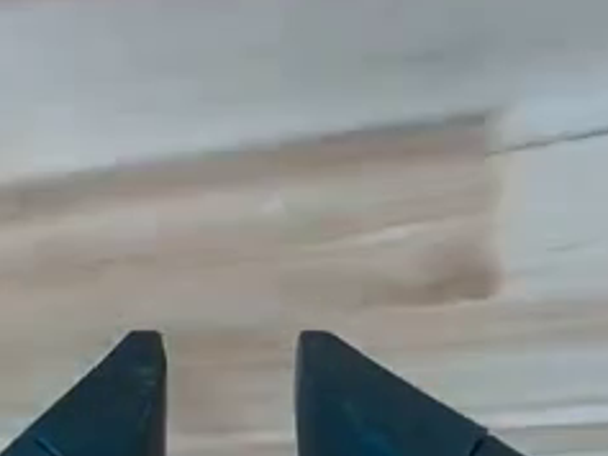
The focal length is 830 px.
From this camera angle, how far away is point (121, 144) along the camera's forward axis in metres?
0.129

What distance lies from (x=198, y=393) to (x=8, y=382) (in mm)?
42

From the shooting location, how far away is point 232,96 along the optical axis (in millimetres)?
123

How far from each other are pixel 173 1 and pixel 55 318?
0.076 m

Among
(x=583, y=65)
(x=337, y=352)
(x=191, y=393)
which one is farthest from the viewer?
(x=191, y=393)

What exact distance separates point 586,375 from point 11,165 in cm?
11.8

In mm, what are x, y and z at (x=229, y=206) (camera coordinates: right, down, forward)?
(-13, -4, 139)

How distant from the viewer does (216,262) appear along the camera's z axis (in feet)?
0.488

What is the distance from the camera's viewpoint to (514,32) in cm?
11.7

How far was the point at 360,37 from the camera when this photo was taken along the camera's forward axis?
117 millimetres

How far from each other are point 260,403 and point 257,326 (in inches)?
1.07

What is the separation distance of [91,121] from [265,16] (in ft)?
0.106

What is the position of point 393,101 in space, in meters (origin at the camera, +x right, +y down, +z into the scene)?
(0.012, -0.018, 0.125)

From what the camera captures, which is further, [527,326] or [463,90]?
[527,326]

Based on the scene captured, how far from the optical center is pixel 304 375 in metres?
0.096

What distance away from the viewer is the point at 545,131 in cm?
13.0

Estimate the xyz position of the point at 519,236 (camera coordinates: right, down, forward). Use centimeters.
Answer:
(3.5, 0.1, 14.6)

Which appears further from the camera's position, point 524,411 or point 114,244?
point 524,411

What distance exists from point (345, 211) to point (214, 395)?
0.201ft

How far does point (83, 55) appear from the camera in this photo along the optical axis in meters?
0.117

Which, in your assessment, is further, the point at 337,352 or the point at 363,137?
the point at 363,137

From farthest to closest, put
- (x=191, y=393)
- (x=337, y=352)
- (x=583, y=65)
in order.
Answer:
(x=191, y=393)
(x=583, y=65)
(x=337, y=352)

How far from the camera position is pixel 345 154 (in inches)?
5.18
